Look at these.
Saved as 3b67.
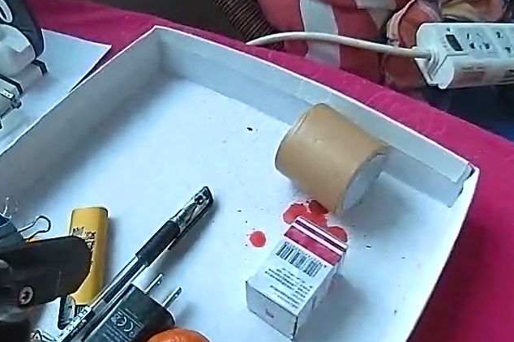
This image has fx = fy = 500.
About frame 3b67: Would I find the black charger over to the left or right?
Left
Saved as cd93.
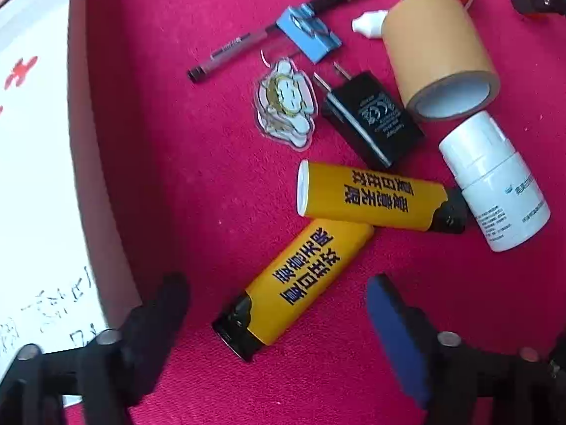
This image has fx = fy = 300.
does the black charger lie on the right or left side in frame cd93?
Right
